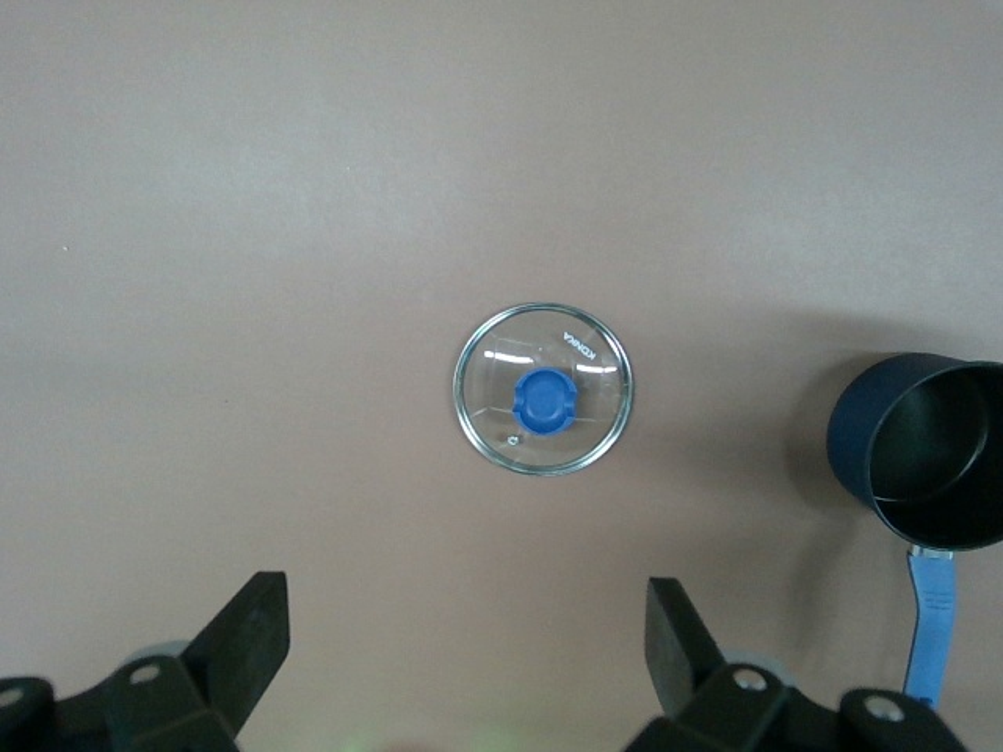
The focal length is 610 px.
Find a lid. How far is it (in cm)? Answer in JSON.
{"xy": [544, 387], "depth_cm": 53.3}
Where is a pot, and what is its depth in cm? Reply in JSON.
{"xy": [925, 455], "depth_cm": 57.9}
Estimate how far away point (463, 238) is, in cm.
56.9
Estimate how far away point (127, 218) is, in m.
0.572
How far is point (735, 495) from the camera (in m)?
0.613
